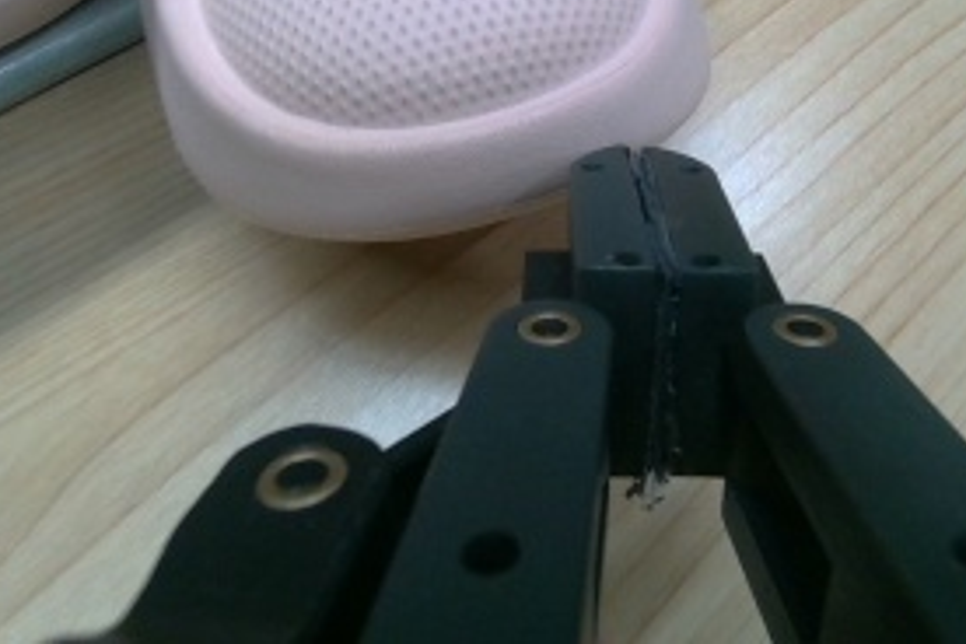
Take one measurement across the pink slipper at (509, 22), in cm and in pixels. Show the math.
True size ≈ 8.3 cm
Opposite edges: (148, 22), (705, 22)
Size in the image = 705 − 148 = 557 px
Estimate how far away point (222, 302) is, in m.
0.129
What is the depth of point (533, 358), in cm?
6.8
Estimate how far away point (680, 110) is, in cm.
11.0
